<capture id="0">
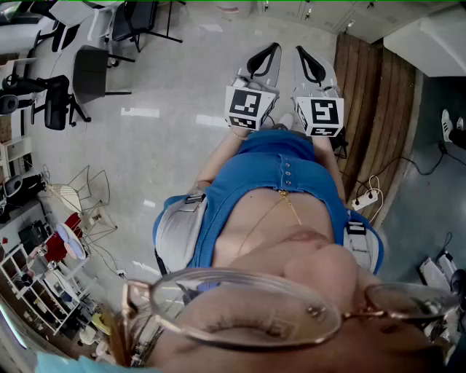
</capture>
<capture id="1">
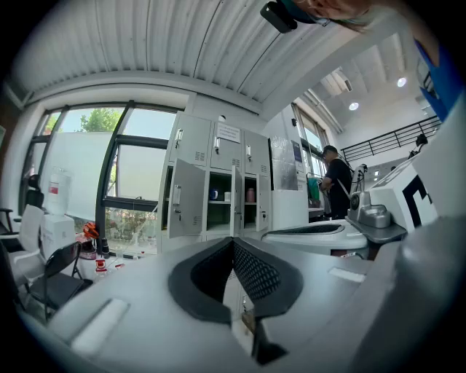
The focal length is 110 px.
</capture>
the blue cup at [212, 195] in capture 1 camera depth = 84 cm.
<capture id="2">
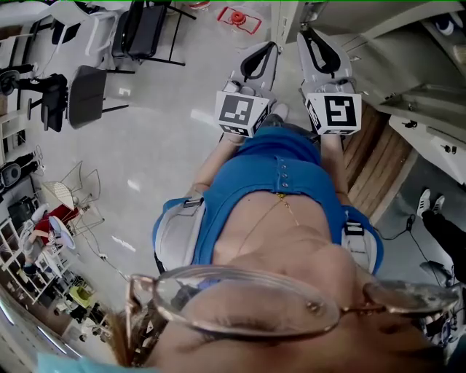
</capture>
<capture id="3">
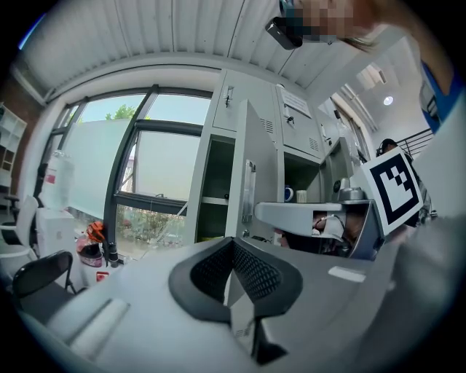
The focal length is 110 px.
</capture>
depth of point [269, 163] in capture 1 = 106 cm.
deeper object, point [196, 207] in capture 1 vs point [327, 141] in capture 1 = Point [327, 141] in capture 1.
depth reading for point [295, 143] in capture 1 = 213 cm.
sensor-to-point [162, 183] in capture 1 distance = 64 cm.
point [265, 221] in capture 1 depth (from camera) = 79 cm.
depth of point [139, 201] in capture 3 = 87 cm.
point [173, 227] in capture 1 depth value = 50 cm.
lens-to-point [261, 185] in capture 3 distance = 25 cm.
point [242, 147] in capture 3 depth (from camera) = 18 cm.
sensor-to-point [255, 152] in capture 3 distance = 23 cm.
